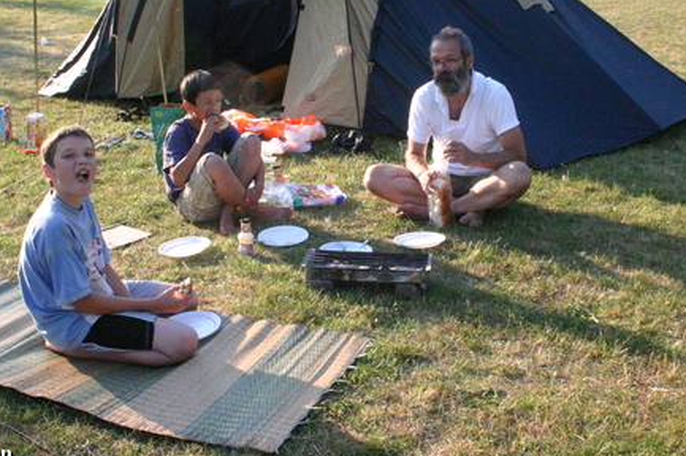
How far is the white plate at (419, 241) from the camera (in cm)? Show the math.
Edges: (393, 240), (445, 240)
Physical size ≈ 30.8 cm
Size in the image = 445 − 393 = 52 px
Focal length ≈ 780 px
Distance = focal length × physical size ÷ size in the image = 780 × 30.8 ÷ 52 = 462.0 cm
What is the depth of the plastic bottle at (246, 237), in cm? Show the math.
Edges: (244, 218), (246, 256)
Physical size ≈ 21.4 cm
Size in the image = √((246 − 244)² + (256 − 218)²) = 38 px
Distance = focal length × physical size ÷ size in the image = 780 × 21.4 ÷ 38 = 439.3 cm
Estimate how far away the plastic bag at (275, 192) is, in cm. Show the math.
Edges: (260, 199), (293, 199)
Physical size ≈ 22.1 cm
Size in the image = 293 − 260 = 33 px
Distance = focal length × physical size ÷ size in the image = 780 × 22.1 ÷ 33 = 522.4 cm
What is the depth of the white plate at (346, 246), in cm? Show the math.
Edges: (320, 245), (372, 247)
Physical size ≈ 29.0 cm
Size in the image = √((372 − 320)² + (247 − 245)²) = 52 px
Distance = focal length × physical size ÷ size in the image = 780 × 29.0 ÷ 52 = 435.0 cm
